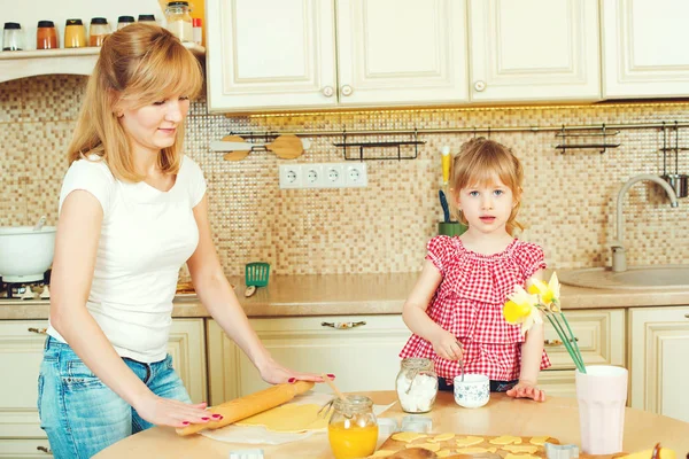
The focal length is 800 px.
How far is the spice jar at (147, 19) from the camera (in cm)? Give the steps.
Edge pixels: (137, 18), (156, 20)
True size: about 6.3 cm
Size in pixels = sqrt((156 - 137)^2 + (20 - 18)^2) = 19 px
Distance = focal length * true size / size in pixels = 800 * 6.3 / 19 = 265.3 cm
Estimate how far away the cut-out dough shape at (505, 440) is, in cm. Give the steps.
Edge pixels: (489, 440), (522, 440)
True size: about 5.1 cm
Size in pixels = 522 - 489 = 33 px
Distance = focal length * true size / size in pixels = 800 * 5.1 / 33 = 123.6 cm
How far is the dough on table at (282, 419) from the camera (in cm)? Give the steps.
Edge pixels: (237, 423), (327, 423)
True size: about 15.8 cm
Size in pixels = 327 - 237 = 90 px
Distance = focal length * true size / size in pixels = 800 * 15.8 / 90 = 140.4 cm
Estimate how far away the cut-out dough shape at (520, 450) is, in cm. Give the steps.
Edge pixels: (502, 448), (538, 449)
True size: about 5.5 cm
Size in pixels = sqrt((538 - 502)^2 + (449 - 448)^2) = 36 px
Distance = focal length * true size / size in pixels = 800 * 5.5 / 36 = 122.2 cm
